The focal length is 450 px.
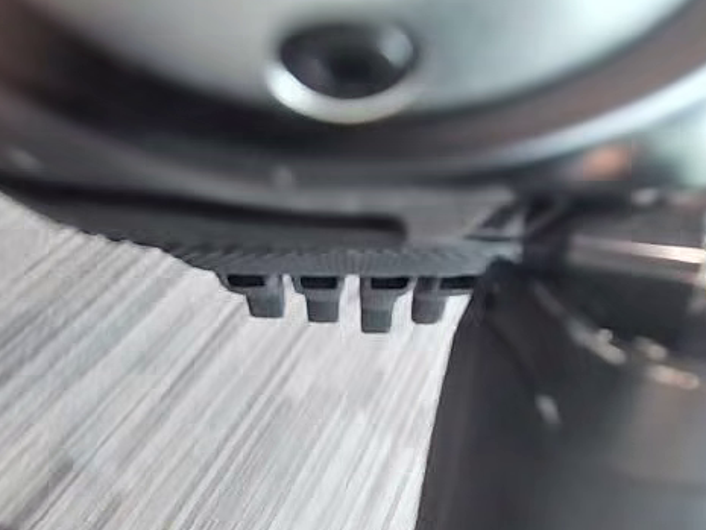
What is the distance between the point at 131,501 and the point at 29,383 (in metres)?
0.19

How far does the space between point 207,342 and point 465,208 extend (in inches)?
26.10

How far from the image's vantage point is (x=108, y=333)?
59.3cm

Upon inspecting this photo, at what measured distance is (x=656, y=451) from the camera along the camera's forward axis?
4.8cm

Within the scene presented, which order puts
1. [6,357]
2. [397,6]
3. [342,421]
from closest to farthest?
[397,6]
[6,357]
[342,421]

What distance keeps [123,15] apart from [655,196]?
5.8 centimetres

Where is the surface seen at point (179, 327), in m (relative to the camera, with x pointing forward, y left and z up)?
(0.650, 0.249, -0.091)

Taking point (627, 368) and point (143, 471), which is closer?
point (627, 368)

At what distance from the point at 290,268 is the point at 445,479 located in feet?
0.15

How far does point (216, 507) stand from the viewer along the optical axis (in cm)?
59.9

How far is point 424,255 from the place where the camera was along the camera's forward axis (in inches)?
2.96

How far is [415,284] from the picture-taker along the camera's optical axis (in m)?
0.11

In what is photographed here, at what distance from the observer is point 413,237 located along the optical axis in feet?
0.22

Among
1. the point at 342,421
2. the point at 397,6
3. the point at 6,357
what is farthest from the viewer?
the point at 342,421

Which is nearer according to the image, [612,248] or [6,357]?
[612,248]

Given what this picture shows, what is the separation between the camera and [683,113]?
48 mm

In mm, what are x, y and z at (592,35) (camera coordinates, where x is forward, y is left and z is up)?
(46, -23, 22)

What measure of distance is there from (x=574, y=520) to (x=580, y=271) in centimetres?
3.0

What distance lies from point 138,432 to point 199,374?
10.9 centimetres

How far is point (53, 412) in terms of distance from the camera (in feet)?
1.74

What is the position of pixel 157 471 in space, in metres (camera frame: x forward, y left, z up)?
(0.571, 0.259, -0.273)

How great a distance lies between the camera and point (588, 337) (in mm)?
53

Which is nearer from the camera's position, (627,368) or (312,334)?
(627,368)
